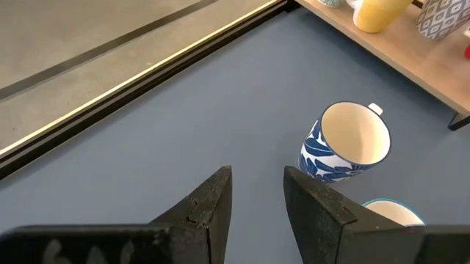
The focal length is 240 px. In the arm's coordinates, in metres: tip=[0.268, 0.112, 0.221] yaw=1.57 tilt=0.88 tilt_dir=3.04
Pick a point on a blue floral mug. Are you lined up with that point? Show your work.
Blue floral mug: pixel (345, 143)
Going straight down, the gripper lands at: (224, 237)
Gap right in the image ~ 0.148 m
Gap up in the image ~ 0.105 m
Image right, in the arm's axes = (cos(yaw), sin(yaw)) = (cos(1.57), sin(1.57)) = (0.001, 1.000)
Image up, in the arm's axes = (-sin(yaw), cos(yaw)) = (-1.000, 0.001)
Move = gap right * image right + gap up * image up = 0.148 * (0.001, 1.000) + 0.105 * (-1.000, 0.001) = (-0.105, 0.148) m
Goal = tip + move = (0.268, 0.112) + (-0.105, 0.148) = (0.163, 0.260) m
Distance to move = sqrt((-0.105)**2 + 0.148**2) = 0.181 m
Lined up (within 0.02 m)? 0.181 >= 0.02, so no
